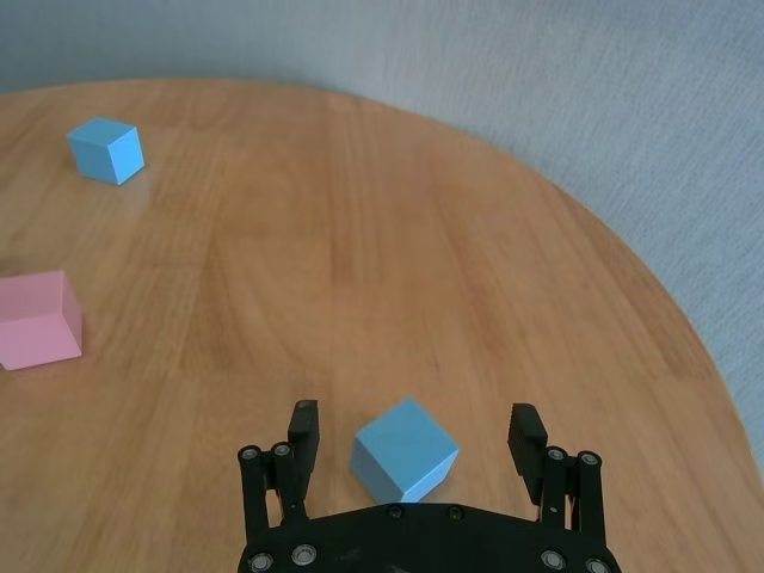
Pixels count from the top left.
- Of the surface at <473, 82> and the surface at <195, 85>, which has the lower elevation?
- the surface at <195, 85>
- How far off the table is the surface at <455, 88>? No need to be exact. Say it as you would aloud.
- four centimetres
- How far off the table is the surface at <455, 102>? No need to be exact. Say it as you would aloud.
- two centimetres
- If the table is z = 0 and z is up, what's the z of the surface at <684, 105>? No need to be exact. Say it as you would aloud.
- eight centimetres
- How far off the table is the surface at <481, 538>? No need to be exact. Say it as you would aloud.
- ten centimetres
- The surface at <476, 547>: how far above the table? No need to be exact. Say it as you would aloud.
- ten centimetres
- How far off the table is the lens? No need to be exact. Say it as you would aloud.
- twenty centimetres
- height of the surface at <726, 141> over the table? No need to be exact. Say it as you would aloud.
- six centimetres
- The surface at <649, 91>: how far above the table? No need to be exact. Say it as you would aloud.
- eight centimetres
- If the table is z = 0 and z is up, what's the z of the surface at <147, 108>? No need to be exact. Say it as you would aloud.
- zero centimetres
